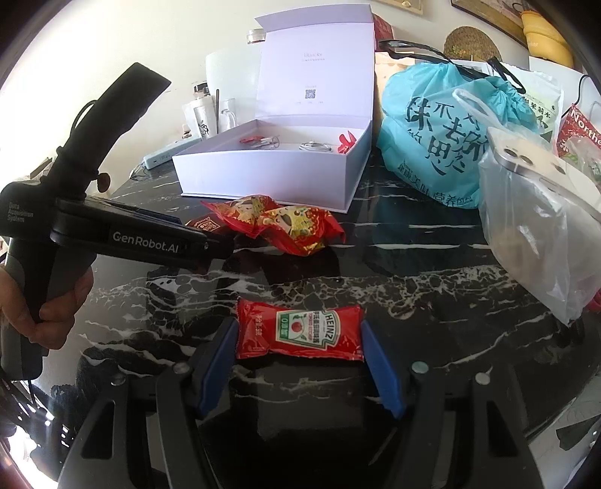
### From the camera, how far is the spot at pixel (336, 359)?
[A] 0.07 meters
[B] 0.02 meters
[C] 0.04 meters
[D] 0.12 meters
D

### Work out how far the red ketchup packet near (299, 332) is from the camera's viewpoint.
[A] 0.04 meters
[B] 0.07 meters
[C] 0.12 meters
C

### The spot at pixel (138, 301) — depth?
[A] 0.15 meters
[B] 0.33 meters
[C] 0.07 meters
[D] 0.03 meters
A

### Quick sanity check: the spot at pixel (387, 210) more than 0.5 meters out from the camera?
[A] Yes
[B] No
B

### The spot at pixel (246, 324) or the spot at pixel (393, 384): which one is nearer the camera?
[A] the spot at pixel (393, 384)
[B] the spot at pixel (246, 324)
A

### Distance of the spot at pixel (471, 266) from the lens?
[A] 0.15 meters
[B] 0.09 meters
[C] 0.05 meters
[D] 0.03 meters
A

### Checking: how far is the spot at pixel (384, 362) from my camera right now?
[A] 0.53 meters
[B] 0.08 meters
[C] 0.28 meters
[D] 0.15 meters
B

